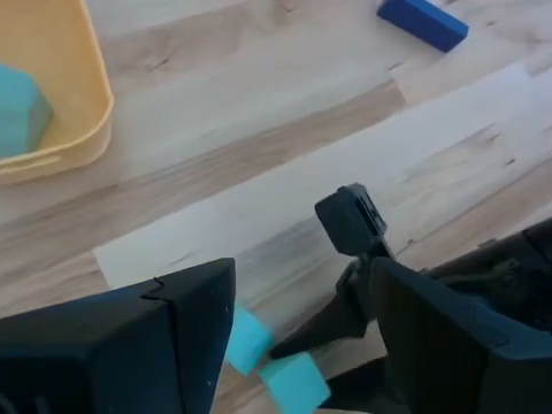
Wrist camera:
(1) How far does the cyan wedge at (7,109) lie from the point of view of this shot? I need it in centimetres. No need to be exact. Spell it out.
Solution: Twenty centimetres.
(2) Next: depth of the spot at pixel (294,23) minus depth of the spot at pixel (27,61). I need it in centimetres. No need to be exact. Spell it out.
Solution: Seven centimetres.
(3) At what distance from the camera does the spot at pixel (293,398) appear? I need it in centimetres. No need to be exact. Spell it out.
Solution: Twenty-three centimetres.
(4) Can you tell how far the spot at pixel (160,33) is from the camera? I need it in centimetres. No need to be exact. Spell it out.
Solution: Twenty-seven centimetres.
